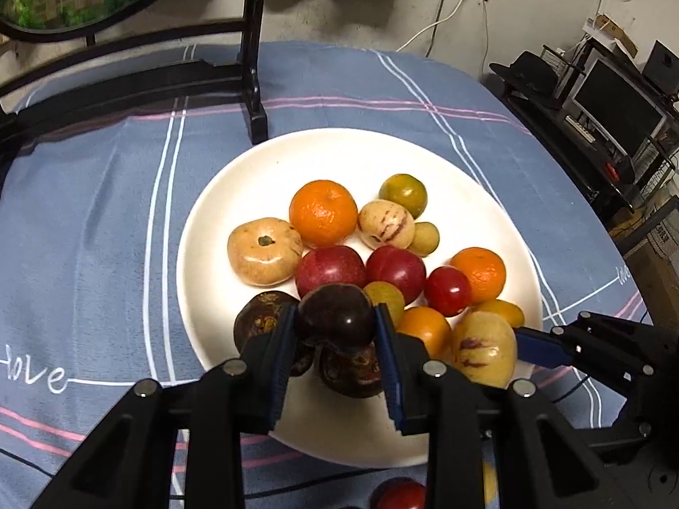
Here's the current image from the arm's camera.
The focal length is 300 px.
(1) Next: the red tomato at x=449, y=293 or the dark purple fruit at x=334, y=317, which is closer to the camera?
Solution: the dark purple fruit
(2) Next: the plate or the orange at x=323, y=211, which is closer to the camera?
Solution: the plate
(3) Does the orange at x=323, y=211 measure wider than 6.7 cm across?
Solution: no
